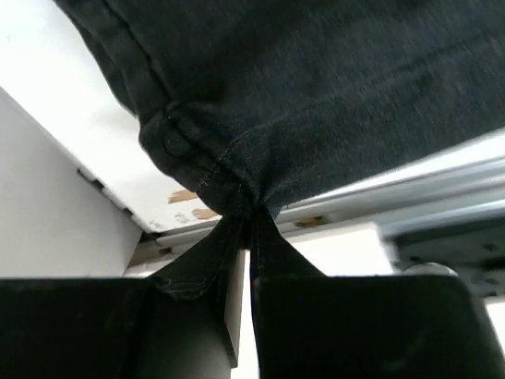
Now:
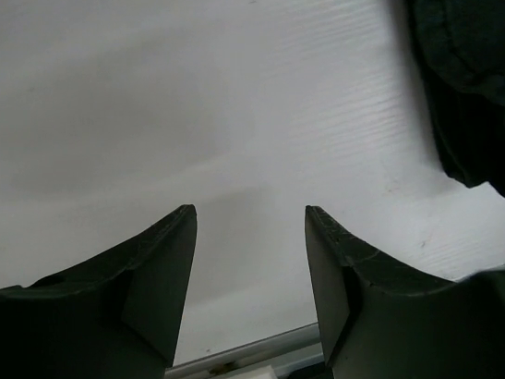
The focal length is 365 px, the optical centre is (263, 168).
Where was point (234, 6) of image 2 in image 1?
out of view
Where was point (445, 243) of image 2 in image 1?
out of view
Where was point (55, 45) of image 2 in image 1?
out of view
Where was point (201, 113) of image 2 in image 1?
out of view
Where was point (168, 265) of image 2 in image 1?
on the gripper
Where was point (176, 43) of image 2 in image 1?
out of view
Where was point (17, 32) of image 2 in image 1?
out of view
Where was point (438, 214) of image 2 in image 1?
out of view
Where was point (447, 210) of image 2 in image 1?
out of view
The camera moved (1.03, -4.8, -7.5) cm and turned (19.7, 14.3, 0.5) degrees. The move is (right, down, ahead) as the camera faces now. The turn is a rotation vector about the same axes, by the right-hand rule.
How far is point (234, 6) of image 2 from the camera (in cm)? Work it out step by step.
Same point in image 1: out of view, so can't triangulate
Depth by eye ~ 16.2 cm
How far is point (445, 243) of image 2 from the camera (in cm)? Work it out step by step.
Same point in image 1: out of view, so can't triangulate
Depth by eye ~ 24.0 cm
